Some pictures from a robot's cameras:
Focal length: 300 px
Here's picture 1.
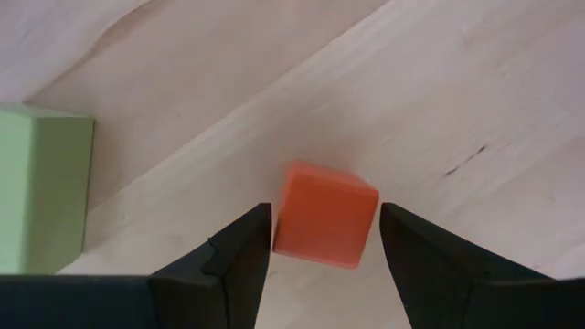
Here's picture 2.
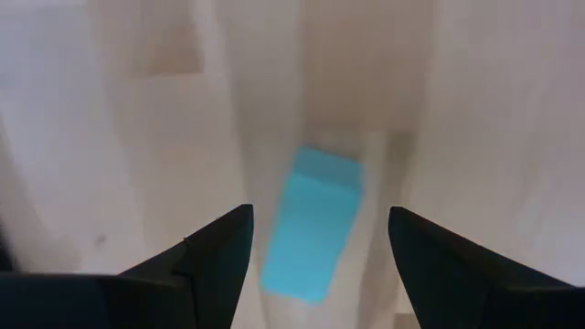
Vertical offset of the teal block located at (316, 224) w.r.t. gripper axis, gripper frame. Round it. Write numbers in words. down one centimetre
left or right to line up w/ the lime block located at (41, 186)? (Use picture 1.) left
